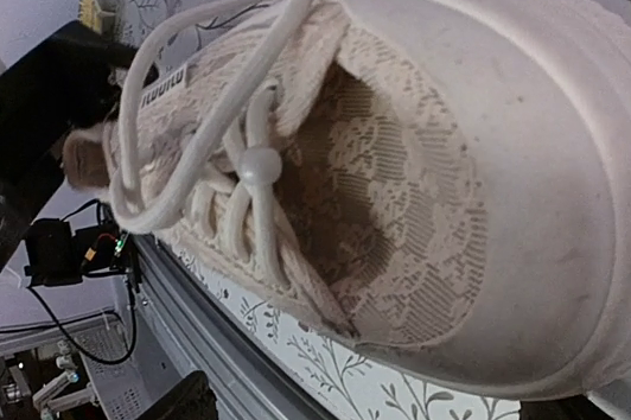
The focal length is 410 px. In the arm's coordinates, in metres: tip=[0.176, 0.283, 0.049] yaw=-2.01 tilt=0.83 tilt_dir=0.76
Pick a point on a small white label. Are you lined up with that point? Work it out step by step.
Small white label: at (177, 81)
Spot straight below the gripper: (459, 331)
Error right in the image ≈ -0.064 m
Error up in the image ≈ 0.082 m
Image right, in the arm's axes = (cos(yaw), sin(yaw)) = (cos(-2.01), sin(-2.01)) = (-0.425, -0.905)
Image up, in the arm's axes = (-sin(yaw), cos(yaw)) = (0.905, -0.425)
Move = error right × image right + error up × image up = -0.064 × (-0.425, -0.905) + 0.082 × (0.905, -0.425) = (0.101, 0.023) m
New position = tip + move = (0.176, 0.283) + (0.101, 0.023) = (0.277, 0.306) m
Length of the move = √(0.101² + 0.023²) = 0.104 m
Lined up (within 0.02 m)? 0.104 ≥ 0.02, so no
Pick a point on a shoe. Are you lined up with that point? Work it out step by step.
Shoe: at (548, 241)
Spot straight below the gripper: (459, 331)
Error right in the image ≈ 0.040 m
Error up in the image ≈ 0.047 m
Image right, in the arm's axes = (cos(yaw), sin(yaw)) = (cos(-2.01), sin(-2.01)) = (-0.425, -0.905)
Image up, in the arm's axes = (-sin(yaw), cos(yaw)) = (0.905, -0.425)
Move = error right × image right + error up × image up = 0.040 × (-0.425, -0.905) + 0.047 × (0.905, -0.425) = (0.026, -0.056) m
New position = tip + move = (0.176, 0.283) + (0.026, -0.056) = (0.202, 0.227) m
Length of the move = √(0.026² + (-0.056)²) = 0.062 m
Lined up (within 0.02 m)? 0.062 ≥ 0.02, so no
